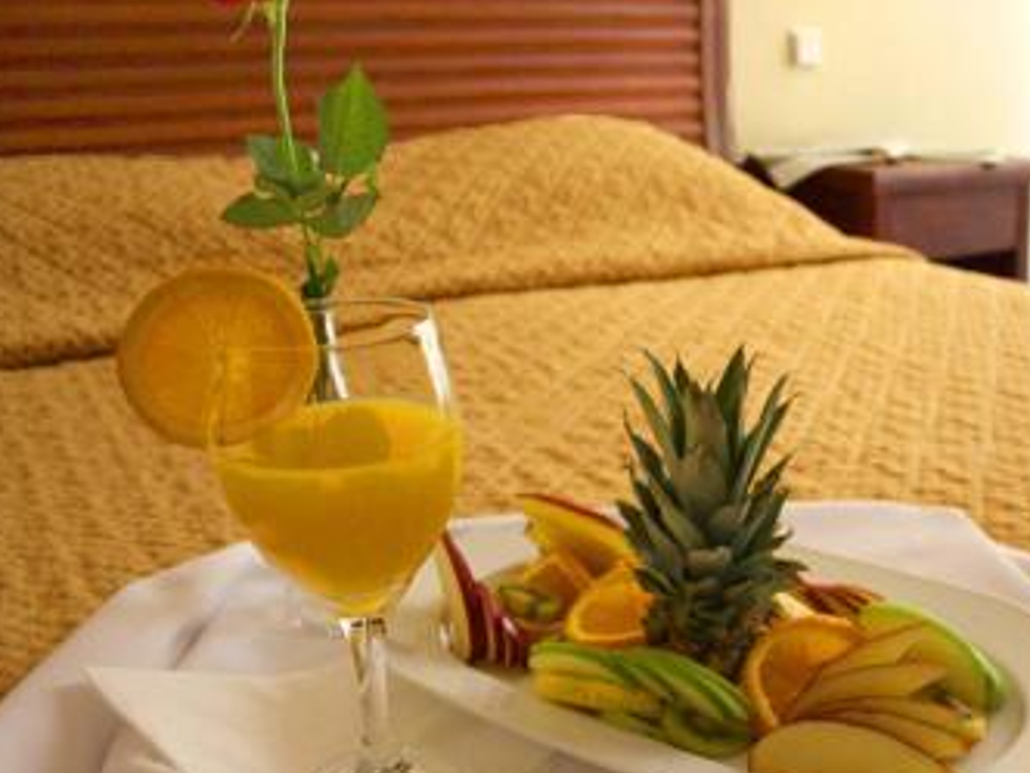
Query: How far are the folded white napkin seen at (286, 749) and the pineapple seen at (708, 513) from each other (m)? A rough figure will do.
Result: 0.18m
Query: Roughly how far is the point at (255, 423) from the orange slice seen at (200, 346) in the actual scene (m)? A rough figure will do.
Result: 0.04m
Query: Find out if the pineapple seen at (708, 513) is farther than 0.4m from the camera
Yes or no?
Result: Yes
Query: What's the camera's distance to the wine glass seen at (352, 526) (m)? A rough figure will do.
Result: 0.60m
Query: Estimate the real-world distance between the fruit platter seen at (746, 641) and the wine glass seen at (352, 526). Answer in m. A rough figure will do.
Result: 0.15m
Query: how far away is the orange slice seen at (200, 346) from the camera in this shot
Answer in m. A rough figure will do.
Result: 0.60m
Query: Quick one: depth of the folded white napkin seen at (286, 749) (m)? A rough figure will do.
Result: 0.65m
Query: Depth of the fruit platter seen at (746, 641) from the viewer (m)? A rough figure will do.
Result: 0.65m
